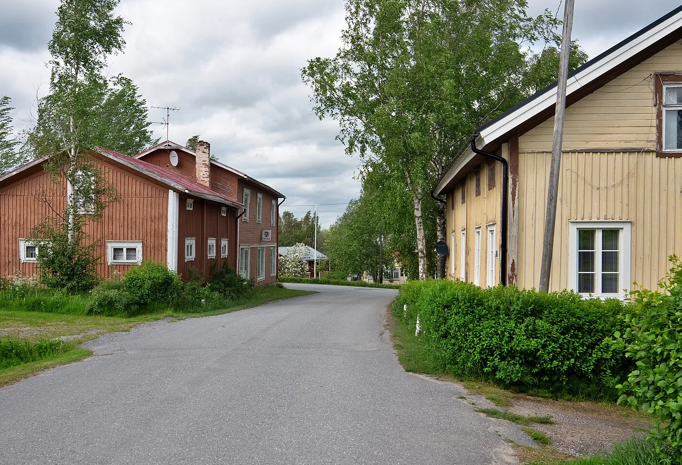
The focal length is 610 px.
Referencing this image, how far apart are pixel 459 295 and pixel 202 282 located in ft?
52.1

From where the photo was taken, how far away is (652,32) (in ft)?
37.5

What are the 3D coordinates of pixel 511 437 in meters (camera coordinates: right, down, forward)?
(1.81, 2.19, 6.65)

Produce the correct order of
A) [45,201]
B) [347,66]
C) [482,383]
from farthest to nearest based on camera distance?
[347,66], [45,201], [482,383]

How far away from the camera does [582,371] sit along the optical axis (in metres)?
8.68

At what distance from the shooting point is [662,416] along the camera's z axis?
14.6 ft

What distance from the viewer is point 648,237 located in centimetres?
1170

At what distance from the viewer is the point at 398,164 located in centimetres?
2328

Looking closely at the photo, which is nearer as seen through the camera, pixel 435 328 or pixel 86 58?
pixel 435 328

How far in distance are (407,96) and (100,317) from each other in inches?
524

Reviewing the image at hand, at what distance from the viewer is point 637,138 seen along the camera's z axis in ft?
38.7

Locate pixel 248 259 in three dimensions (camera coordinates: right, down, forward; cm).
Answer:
(-510, 148, 3360)

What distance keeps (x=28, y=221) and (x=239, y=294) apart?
28.5 feet

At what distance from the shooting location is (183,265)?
73.3ft

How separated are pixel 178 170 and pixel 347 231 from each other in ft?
118

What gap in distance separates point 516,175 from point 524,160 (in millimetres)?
319

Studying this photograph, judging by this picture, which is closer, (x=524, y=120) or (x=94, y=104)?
(x=524, y=120)

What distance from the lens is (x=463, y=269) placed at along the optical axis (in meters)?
18.5

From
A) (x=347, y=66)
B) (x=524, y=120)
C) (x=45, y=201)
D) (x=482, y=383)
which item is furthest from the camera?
(x=347, y=66)

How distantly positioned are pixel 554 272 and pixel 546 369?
10.4ft

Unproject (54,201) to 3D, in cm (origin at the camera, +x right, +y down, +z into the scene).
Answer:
(-1042, -112, 2174)

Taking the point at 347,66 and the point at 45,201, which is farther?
the point at 347,66

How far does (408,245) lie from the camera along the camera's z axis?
122ft
